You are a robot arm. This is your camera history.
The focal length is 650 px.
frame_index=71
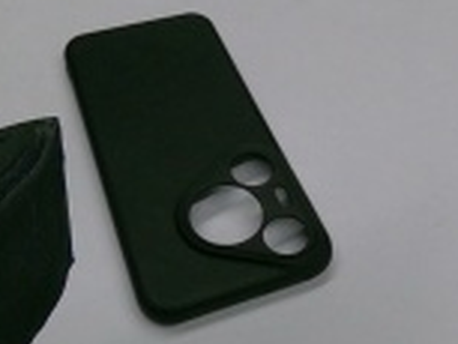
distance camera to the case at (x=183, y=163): 0.28m.
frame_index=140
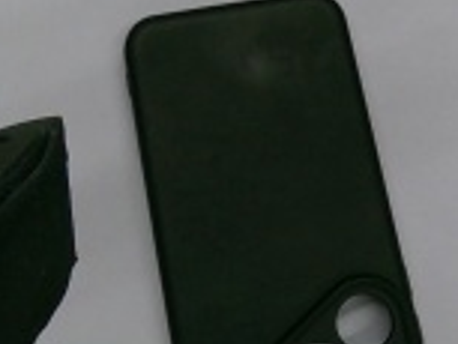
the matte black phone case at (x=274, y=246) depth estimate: 0.21m.
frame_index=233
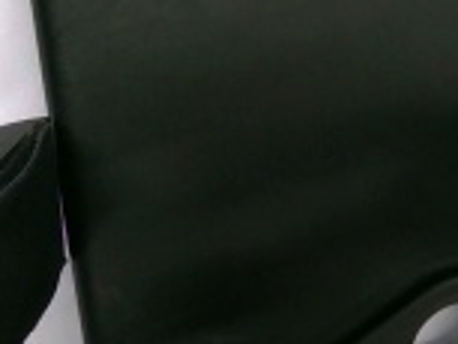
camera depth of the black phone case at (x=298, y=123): 0.09m.
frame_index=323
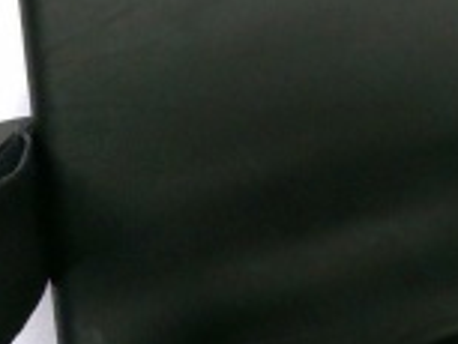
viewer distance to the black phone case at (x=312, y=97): 0.08m.
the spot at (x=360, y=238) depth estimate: 0.08m.
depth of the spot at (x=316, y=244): 0.08m.
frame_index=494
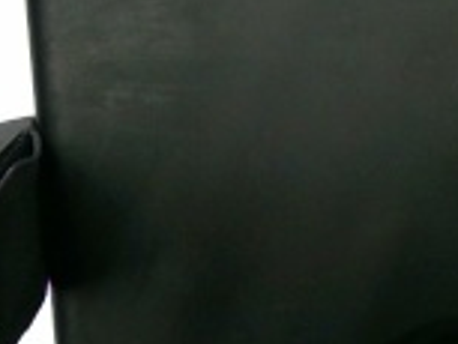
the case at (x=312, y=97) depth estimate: 0.08m.
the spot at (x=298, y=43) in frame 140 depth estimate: 0.22m.
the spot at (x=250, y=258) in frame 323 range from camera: 0.08m.
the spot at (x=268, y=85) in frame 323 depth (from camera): 0.08m.
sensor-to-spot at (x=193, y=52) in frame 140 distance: 0.22m.
